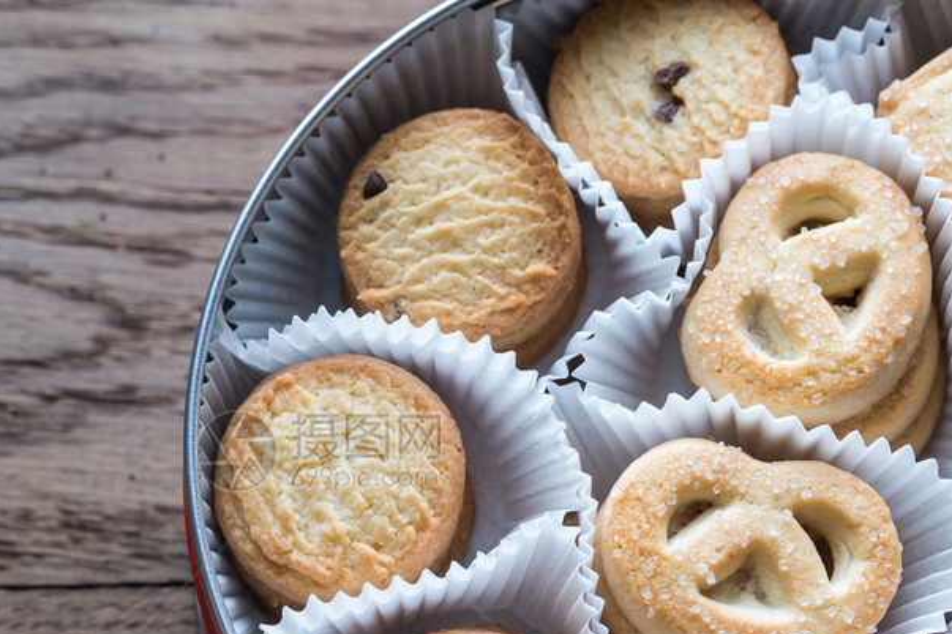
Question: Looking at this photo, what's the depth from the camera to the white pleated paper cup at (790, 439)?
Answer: ~318 mm

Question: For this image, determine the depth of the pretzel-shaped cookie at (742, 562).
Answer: ~313 mm

